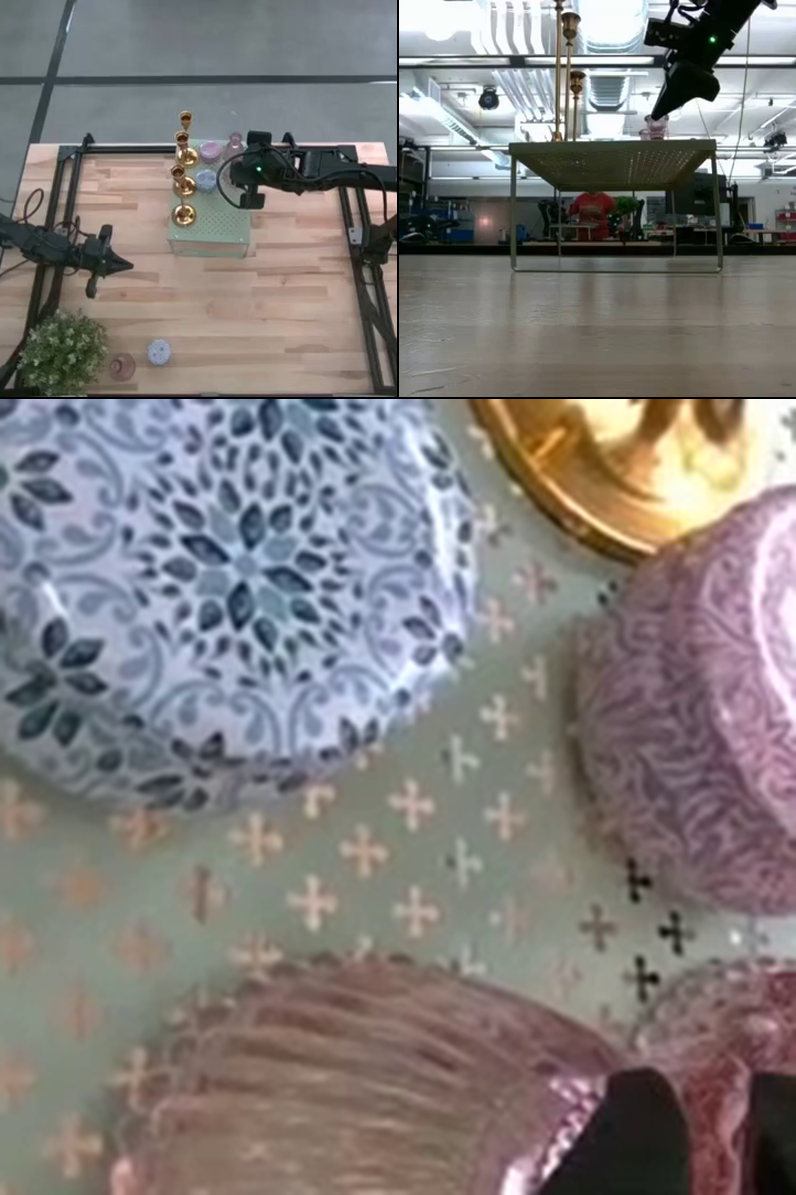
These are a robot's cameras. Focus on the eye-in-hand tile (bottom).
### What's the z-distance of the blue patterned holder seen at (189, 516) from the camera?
6.1 inches

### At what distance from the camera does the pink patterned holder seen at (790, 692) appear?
7.5 inches

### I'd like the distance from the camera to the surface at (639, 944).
8.6 inches

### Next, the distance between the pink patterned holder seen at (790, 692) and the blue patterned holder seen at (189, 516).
3.4 inches

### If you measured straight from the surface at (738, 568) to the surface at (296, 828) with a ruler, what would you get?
2.8 inches

